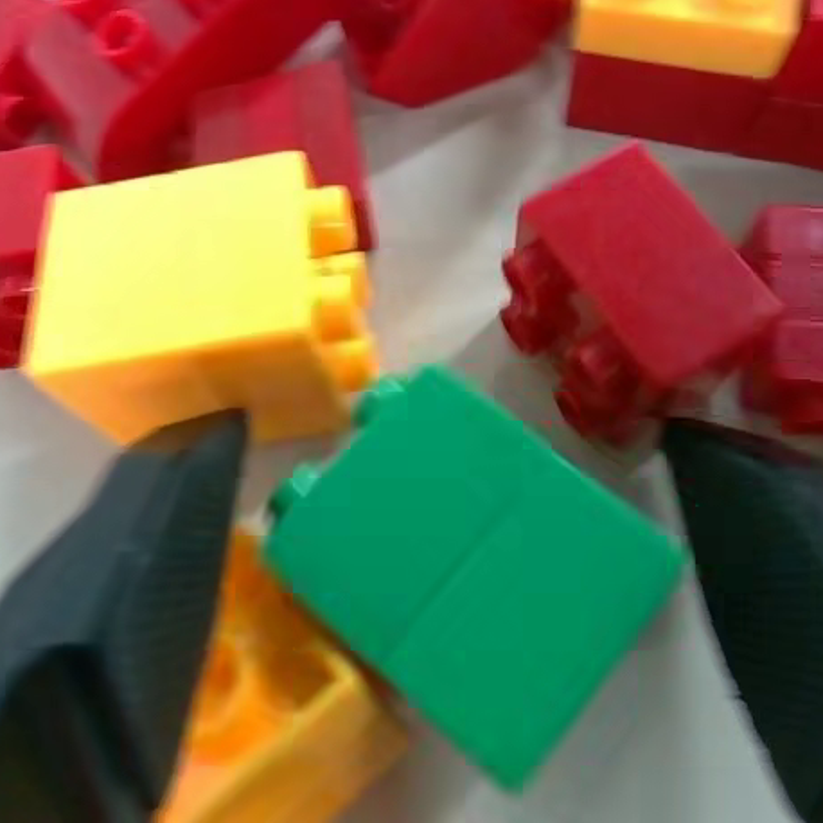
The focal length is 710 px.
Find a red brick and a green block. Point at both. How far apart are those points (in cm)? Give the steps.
Red brick: at (640, 302), depth ≈ 9.1 cm
Green block: at (473, 590), depth ≈ 8.1 cm
Gap across the image ≈ 4.1 cm
Depth gap = 9.1 - 8.1 = 1.0 cm
Distance = √(gap across the image² + depth gap²) = √(4.1² + 1.0²) = 4.2 cm
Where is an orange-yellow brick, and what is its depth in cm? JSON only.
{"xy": [275, 705], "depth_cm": 8.4}
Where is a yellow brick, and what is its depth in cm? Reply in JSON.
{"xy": [193, 293], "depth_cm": 9.1}
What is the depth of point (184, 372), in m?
0.093
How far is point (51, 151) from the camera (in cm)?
10.8
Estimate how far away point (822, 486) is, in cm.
7.5
